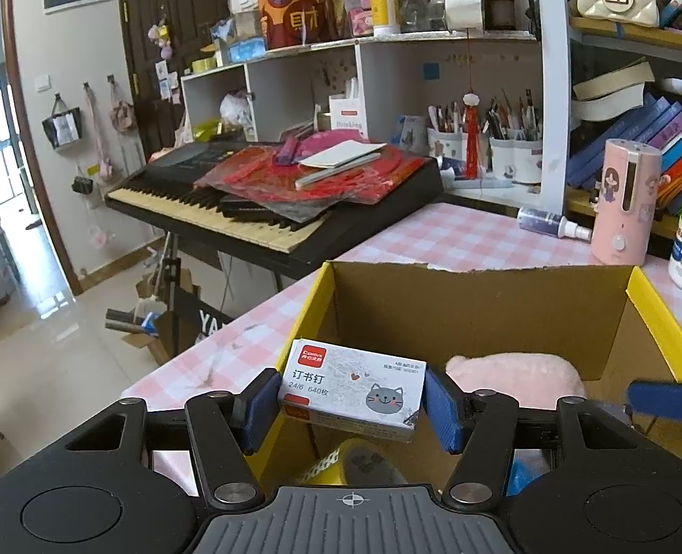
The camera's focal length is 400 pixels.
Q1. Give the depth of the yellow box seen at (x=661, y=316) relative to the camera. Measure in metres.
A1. About 0.200 m

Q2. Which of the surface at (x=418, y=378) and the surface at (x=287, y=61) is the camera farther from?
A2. The surface at (x=287, y=61)

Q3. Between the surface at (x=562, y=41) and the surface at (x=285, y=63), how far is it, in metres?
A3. About 0.832 m

